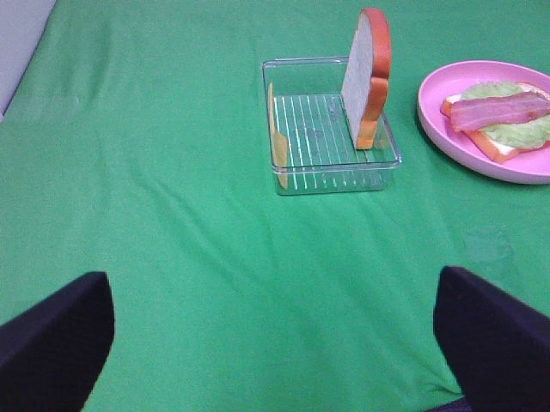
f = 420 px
The along-axis distance from the fingertips to the bread slice at column 365, row 83 works out to 357 millimetres.
Seen from the wrist camera, the bread slice at column 365, row 83 is offset from the fingertips by 103 millimetres right.
According to the wrist camera, the bread slice at column 365, row 83 sits relative to the claw's center line at 15 millimetres up.
